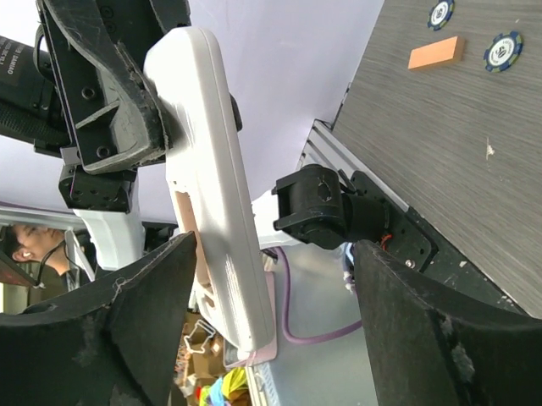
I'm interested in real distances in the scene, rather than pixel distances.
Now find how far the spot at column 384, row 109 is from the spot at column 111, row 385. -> Roughly 51.7 cm.
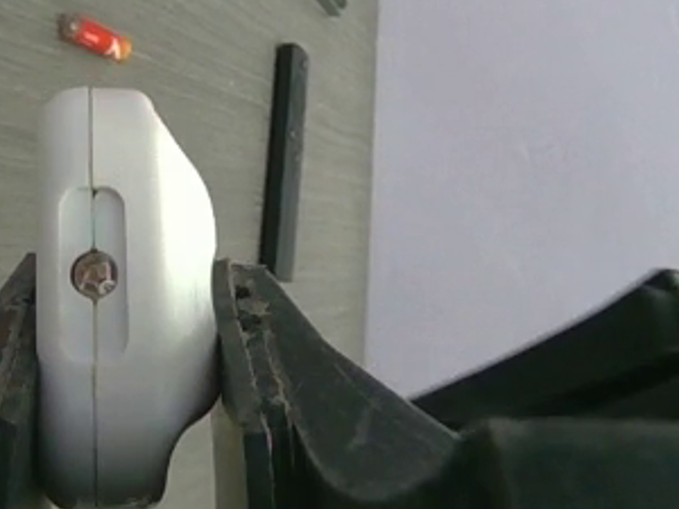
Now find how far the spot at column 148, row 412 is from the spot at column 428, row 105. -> Roughly 84.4 cm.
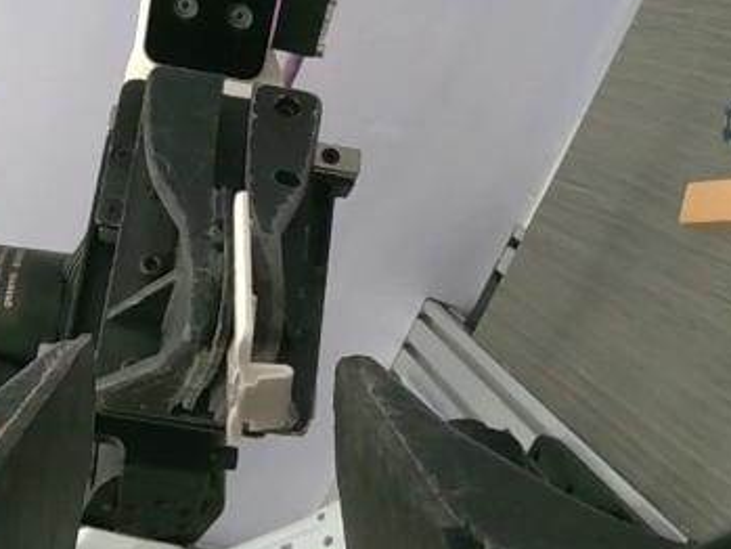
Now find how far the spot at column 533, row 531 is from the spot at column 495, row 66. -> Roughly 68.8 cm.
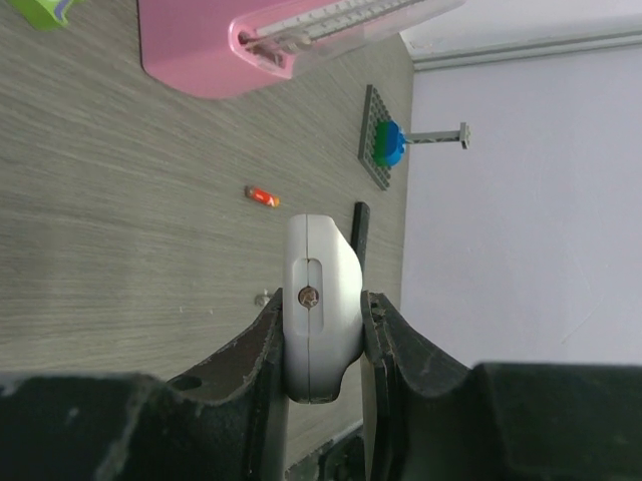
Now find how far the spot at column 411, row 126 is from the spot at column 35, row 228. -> Roughly 85.4 cm.
